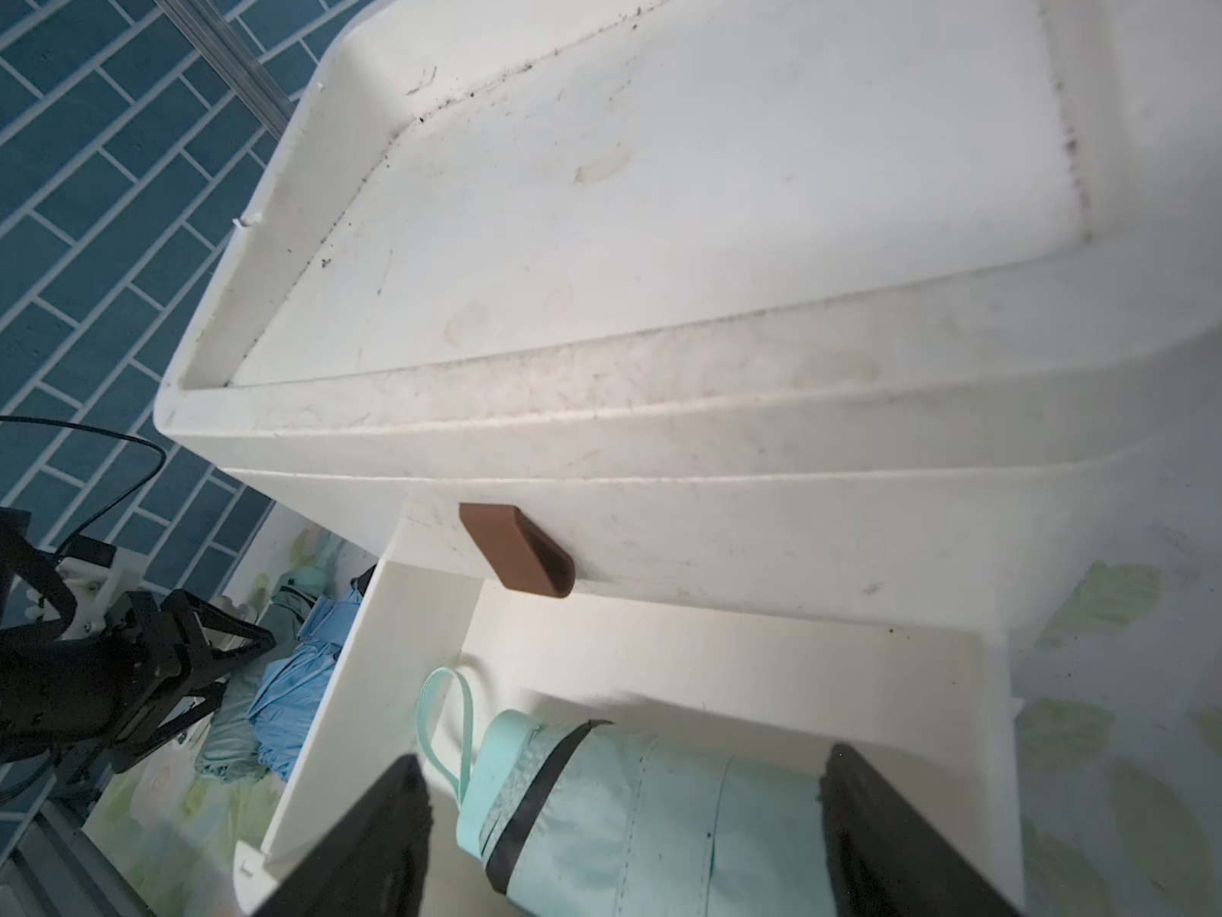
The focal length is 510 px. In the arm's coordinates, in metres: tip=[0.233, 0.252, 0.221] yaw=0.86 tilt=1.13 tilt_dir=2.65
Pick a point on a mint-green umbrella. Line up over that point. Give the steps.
Mint-green umbrella: at (665, 827)
Spot straight below the gripper: (740, 813)
Gap right in the image ≈ -0.026 m
Gap up in the image ≈ -0.003 m
Image right, in the arm's axes = (cos(yaw), sin(yaw)) = (cos(0.86), sin(0.86)) = (0.652, 0.758)
Image up, in the arm's axes = (-sin(yaw), cos(yaw)) = (-0.758, 0.652)
Move = gap right * image right + gap up * image up = -0.026 * (0.652, 0.758) + (-0.003) * (-0.758, 0.652) = (-0.015, -0.022) m
Goal = tip + move = (0.233, 0.252) + (-0.015, -0.022) = (0.218, 0.230) m
Distance to move = sqrt((-0.015)^2 + (-0.022)^2) = 0.027 m
Lined up already (within 0.02 m)? 0.027 >= 0.02, so no
